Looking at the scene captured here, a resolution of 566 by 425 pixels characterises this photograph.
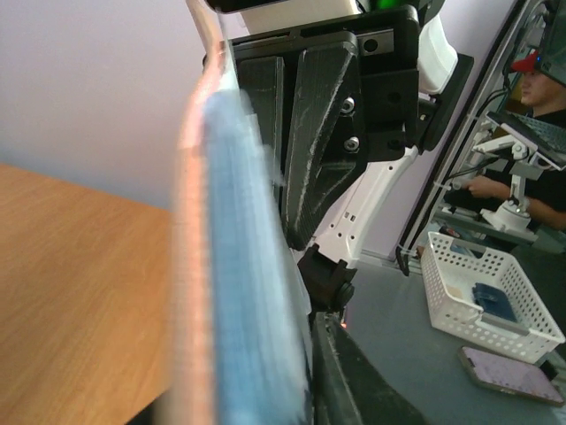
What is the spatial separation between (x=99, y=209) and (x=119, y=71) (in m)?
0.288

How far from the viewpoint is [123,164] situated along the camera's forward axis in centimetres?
78.7

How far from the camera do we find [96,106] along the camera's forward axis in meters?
0.740

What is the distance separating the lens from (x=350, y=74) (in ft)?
0.438

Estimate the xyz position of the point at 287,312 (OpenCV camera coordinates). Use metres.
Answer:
(0.002, 0.022, 0.074)

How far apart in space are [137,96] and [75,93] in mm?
134

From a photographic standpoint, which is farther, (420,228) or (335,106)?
(420,228)

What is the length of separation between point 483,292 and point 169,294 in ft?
2.216

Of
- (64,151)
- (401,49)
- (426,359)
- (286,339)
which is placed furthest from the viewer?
(64,151)

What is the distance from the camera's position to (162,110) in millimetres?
736

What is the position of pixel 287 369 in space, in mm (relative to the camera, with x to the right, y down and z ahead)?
(1, 31, 67)

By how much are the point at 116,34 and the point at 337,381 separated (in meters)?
0.799

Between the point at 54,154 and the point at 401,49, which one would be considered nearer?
the point at 401,49

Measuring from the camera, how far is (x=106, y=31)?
2.229 feet

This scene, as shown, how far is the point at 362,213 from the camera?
48.1 cm

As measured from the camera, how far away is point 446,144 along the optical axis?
0.745 metres

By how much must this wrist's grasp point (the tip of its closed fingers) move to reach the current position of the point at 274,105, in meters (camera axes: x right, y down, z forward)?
(-0.003, -0.075, 0.042)

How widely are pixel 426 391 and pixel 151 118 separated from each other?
72.5cm

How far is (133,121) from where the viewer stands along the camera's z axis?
0.748m

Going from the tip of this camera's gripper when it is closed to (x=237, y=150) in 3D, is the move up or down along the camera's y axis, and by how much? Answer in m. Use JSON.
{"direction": "up", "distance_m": 0.050}

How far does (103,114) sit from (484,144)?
2.664 ft

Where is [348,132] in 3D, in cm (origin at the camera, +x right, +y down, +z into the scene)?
(3.1, -3.5, 15.5)

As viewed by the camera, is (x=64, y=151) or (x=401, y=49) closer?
(x=401, y=49)

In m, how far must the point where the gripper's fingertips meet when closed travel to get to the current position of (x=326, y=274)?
0.408

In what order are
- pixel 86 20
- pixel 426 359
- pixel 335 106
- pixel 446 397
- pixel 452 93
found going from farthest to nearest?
pixel 86 20 → pixel 426 359 → pixel 446 397 → pixel 452 93 → pixel 335 106

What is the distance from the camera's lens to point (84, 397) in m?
0.385

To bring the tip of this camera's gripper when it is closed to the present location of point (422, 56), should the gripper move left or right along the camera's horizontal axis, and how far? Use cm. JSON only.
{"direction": "right", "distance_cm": 14.5}
